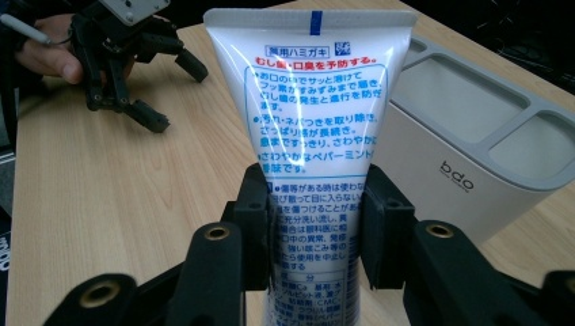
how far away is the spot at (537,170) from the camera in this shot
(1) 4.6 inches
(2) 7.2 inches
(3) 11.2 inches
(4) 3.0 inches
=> (2)
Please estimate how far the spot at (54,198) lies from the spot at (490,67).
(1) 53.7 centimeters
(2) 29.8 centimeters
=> (1)
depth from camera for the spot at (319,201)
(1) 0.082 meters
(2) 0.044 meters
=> (1)
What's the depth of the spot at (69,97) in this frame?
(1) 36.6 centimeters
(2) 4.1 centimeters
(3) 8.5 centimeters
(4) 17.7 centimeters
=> (1)
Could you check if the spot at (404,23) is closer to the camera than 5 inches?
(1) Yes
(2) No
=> (1)
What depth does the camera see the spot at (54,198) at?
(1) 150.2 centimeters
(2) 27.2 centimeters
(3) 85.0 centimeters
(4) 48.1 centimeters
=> (2)
